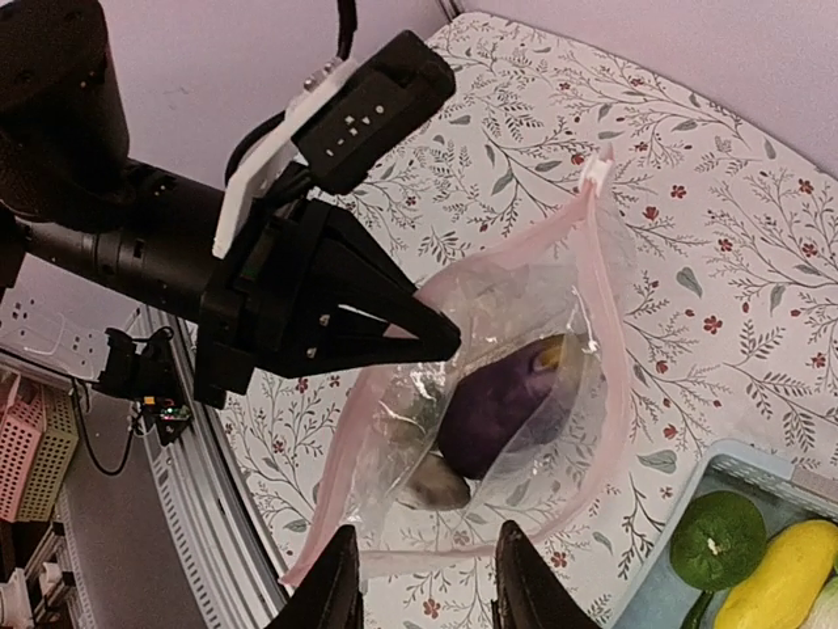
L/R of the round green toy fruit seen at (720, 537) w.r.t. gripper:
right
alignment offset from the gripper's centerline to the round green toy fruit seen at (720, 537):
right: 20 cm / down: 14 cm
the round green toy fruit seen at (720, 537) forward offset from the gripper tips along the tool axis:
8 cm
